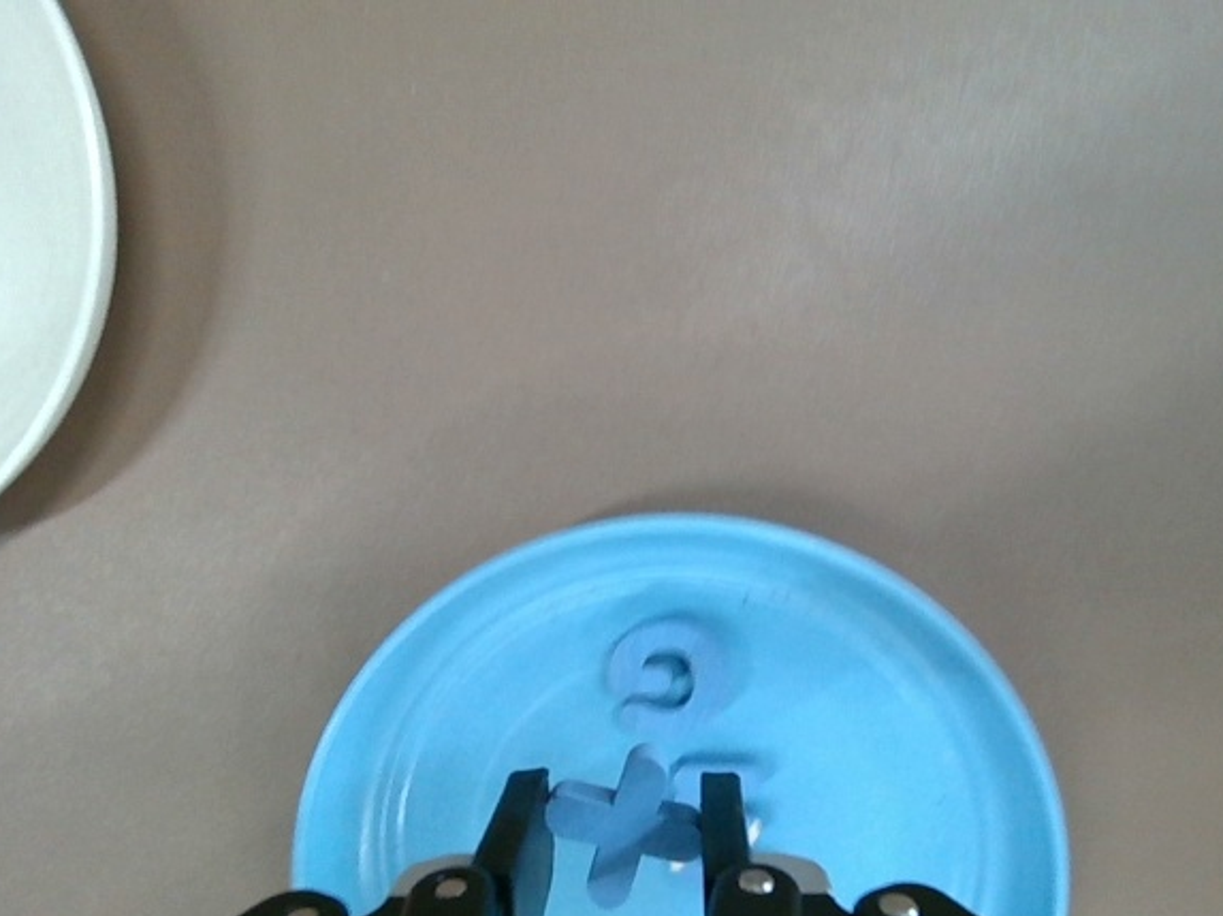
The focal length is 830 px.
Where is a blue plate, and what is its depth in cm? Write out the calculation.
Location: (882, 741)
Opposite edges: (342, 702), (1042, 750)
Size in the image = sqrt((1042 - 342)^2 + (750 - 702)^2) = 702 px
Actual size: about 17.4 cm
Depth = focal length * actual size / size in the image = 830 * 17.4 / 702 = 20.6 cm
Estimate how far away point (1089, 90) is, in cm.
21.1
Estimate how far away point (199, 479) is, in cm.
22.4
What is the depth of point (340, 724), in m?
0.204
